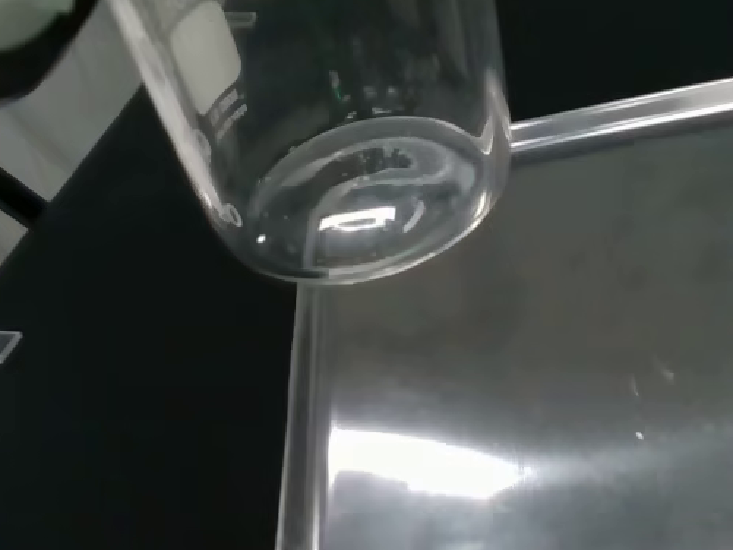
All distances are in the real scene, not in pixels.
Kindly provide the distance between the spot at x=157, y=514 and the spot at x=603, y=468. A rough figure will do. -> About 6 inches apart.
Compute the depth of the spot at x=82, y=100 in camera coordinates. A rough figure will do. -> 43 inches.
I'm checking: the spot at x=666, y=56 further than 30 inches from the camera? -> No
